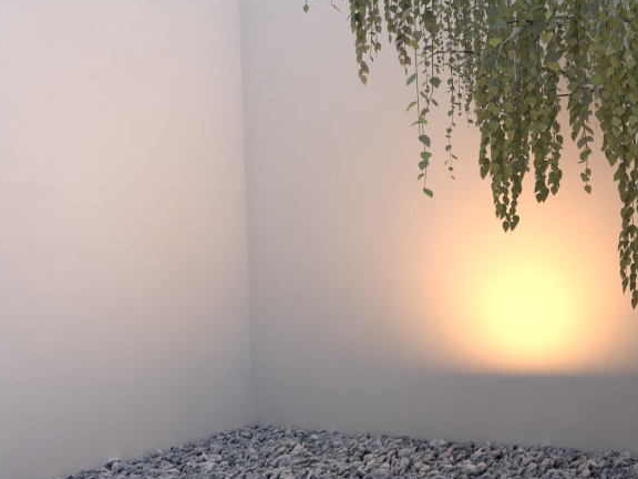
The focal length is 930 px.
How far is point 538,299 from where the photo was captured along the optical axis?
360 cm

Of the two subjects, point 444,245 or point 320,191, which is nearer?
point 444,245

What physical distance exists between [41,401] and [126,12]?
5.37ft

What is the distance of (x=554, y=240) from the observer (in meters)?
3.55

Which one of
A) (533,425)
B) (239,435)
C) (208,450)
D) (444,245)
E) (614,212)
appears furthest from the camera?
(239,435)

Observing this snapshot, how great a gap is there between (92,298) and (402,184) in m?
1.34

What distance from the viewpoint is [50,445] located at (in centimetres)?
383

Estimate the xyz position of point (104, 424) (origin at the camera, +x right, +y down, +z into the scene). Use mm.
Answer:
(-835, 751, 4010)

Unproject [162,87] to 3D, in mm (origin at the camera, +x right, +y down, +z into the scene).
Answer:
(-682, -671, 4290)

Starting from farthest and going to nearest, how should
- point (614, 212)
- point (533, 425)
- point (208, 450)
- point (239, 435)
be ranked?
point (239, 435)
point (208, 450)
point (533, 425)
point (614, 212)

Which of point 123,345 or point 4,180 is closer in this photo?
point 4,180

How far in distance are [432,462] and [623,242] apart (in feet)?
6.07

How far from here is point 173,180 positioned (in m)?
4.32

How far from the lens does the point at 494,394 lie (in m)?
3.73

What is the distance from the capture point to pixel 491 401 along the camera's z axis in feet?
12.3

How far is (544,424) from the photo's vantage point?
359cm

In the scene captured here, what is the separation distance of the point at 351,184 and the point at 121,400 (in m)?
1.31

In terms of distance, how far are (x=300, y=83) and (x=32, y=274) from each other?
1431 mm

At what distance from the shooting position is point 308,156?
437 centimetres

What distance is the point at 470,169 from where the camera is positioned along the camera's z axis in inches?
150

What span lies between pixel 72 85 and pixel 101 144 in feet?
0.85

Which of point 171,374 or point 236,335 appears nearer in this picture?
point 171,374

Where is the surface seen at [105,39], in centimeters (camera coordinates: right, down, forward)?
(-88, -83, 408)
